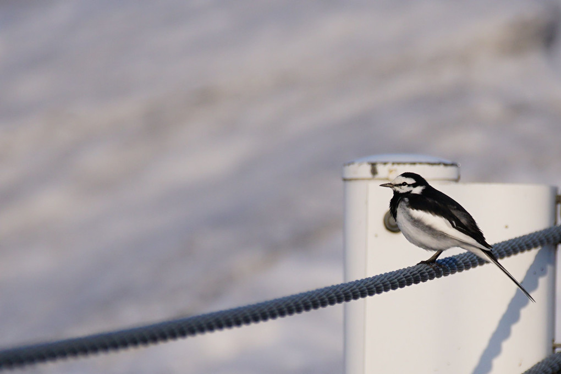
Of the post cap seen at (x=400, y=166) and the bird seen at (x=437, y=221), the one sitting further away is the post cap.
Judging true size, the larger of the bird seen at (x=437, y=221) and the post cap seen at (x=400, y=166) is the bird.
